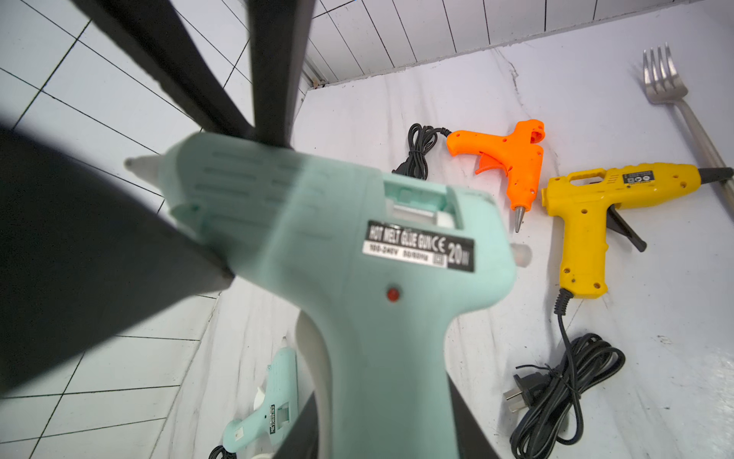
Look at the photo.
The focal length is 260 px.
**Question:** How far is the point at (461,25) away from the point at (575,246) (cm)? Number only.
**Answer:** 36.3

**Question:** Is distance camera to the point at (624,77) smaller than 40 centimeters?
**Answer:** yes

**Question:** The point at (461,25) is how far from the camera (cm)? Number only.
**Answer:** 40.0

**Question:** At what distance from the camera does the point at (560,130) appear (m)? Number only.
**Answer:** 0.280

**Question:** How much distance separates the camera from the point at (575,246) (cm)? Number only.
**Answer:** 21.7

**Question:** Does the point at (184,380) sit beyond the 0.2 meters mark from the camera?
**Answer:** yes

